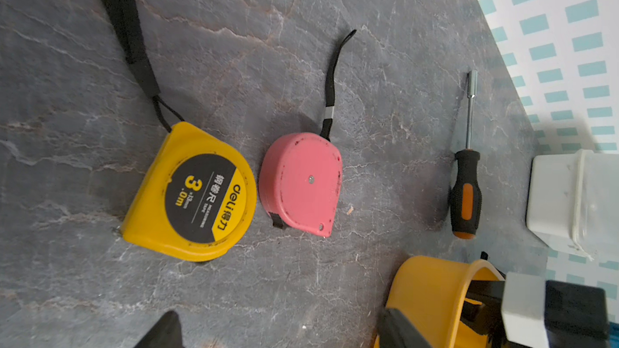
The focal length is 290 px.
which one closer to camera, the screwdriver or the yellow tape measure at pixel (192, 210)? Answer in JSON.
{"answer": "yellow tape measure"}
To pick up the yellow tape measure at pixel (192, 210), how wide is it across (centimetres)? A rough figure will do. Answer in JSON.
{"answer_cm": 5}
